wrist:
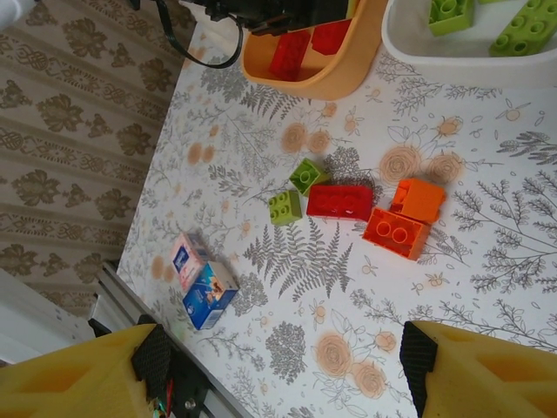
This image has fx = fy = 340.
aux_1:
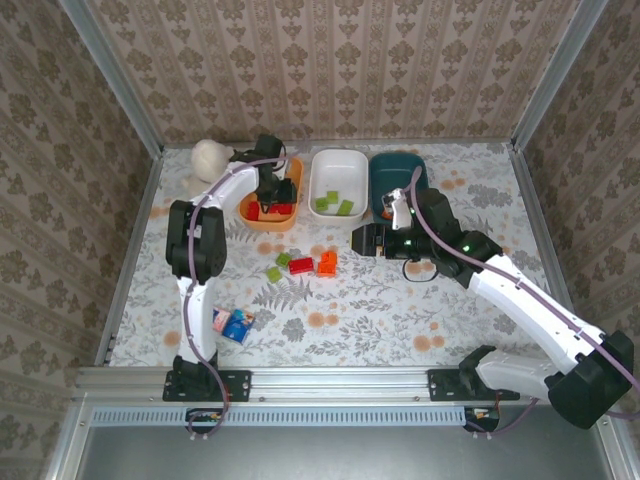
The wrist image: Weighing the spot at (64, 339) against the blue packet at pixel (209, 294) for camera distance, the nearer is the spot at (64, 339).
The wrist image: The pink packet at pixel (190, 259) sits 47.1 cm from the camera.
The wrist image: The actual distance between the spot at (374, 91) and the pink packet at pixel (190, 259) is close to 31.8 cm.
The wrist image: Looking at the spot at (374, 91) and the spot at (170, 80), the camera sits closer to the spot at (374, 91).
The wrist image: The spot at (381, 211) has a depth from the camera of 30.4 cm.
